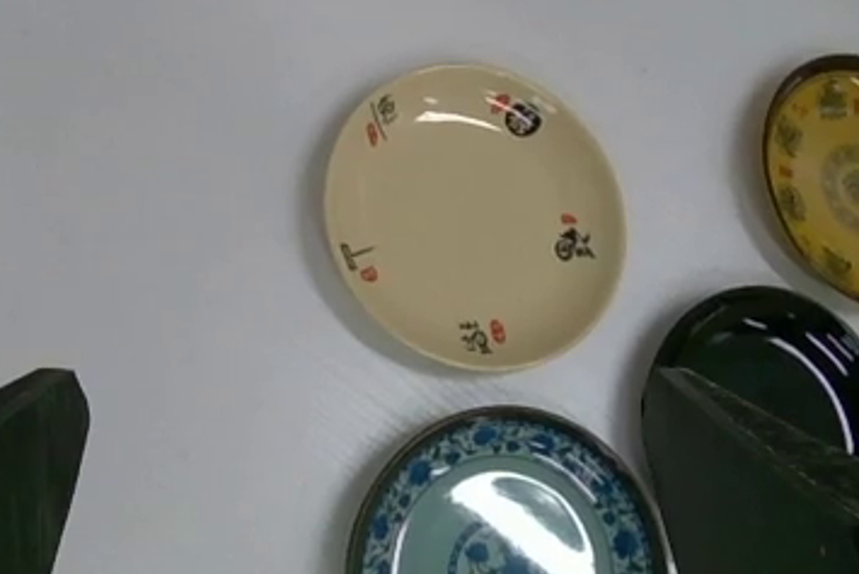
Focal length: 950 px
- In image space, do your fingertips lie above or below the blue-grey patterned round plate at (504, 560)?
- The fingertips appear above the blue-grey patterned round plate at (504, 560) in the image.
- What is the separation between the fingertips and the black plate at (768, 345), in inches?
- Estimated at 15.3 inches.
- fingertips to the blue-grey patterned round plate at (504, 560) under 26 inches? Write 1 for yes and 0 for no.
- 1
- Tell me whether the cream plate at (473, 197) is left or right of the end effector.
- From what I can see, right.
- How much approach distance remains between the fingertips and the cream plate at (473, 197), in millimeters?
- 242 millimeters or so.
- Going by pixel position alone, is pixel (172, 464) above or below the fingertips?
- In the image, pixel (172, 464) is below the fingertips.
